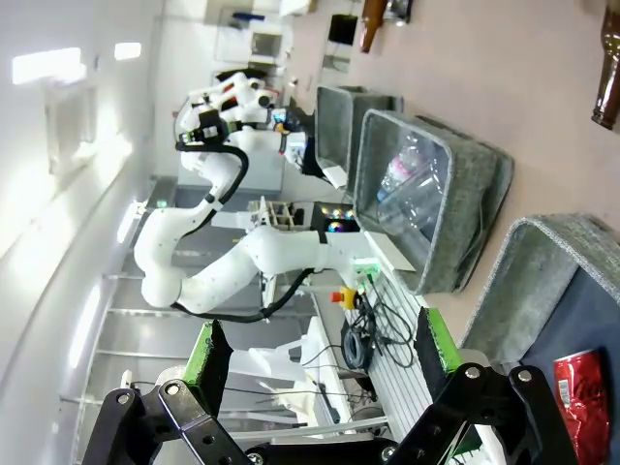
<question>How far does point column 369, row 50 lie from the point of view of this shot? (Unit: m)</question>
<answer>0.803 metres, roughly.</answer>
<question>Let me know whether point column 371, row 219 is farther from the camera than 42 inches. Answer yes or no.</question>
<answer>No</answer>
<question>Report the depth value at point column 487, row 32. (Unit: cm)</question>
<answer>40.8 centimetres, roughly.</answer>
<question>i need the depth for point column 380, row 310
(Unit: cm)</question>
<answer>It's 100.6 centimetres away.</answer>
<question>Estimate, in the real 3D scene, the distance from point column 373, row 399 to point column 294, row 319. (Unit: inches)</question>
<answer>About 111.9 inches, straight-line.</answer>
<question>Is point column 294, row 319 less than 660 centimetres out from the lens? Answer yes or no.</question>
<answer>Yes</answer>
